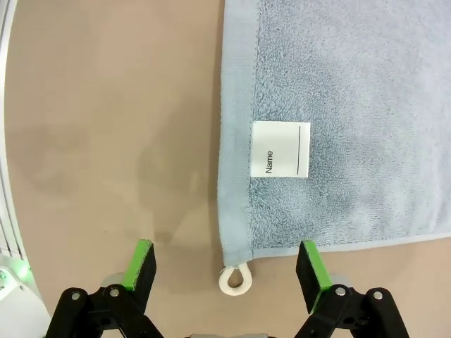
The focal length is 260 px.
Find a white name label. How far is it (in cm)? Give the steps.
Pixel: (281, 148)
Opposite edges: (251, 149), (309, 150)
Size in the image = √((309 − 251)² + (150 − 149)²) = 58 px
Physical size ≈ 3.4 cm
Depth = focal length × physical size ÷ size in the image = 260 × 3.4 ÷ 58 = 15.2 cm
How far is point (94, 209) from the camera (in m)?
0.147
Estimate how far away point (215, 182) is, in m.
0.145
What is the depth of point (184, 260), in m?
0.159
